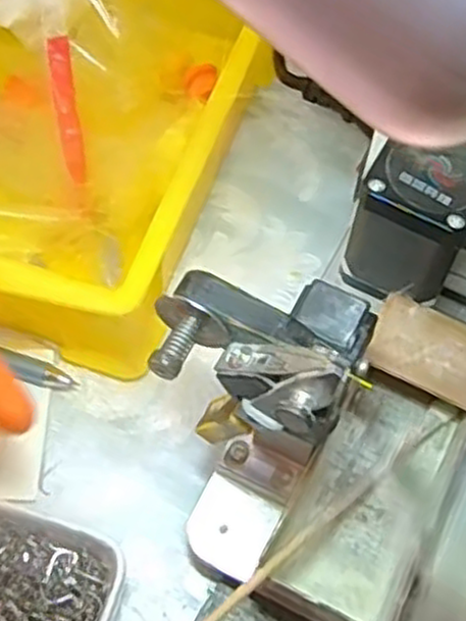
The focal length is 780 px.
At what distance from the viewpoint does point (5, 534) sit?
0.980ft

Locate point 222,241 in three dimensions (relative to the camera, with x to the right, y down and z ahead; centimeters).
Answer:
(-0.5, -3.4, 39.8)

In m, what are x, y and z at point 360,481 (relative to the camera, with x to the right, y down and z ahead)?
(0.052, 0.070, 0.311)

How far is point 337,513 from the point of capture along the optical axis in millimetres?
305

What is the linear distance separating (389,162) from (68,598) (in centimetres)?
20.0

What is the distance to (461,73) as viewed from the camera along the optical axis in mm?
79

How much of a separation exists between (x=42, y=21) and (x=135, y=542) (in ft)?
0.908

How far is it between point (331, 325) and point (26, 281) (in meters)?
0.128

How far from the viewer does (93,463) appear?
1.112 ft

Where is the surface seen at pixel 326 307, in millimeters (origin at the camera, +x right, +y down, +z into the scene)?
(29, 0, 238)

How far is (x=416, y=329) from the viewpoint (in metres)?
0.306

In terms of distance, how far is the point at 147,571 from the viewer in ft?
1.039

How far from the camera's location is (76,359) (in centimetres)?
36.1

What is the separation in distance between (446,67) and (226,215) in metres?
0.331

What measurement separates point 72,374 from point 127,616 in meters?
0.112

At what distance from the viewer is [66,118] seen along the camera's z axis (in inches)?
15.43

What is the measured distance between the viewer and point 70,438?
34.3 centimetres

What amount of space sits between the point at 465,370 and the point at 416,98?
233mm
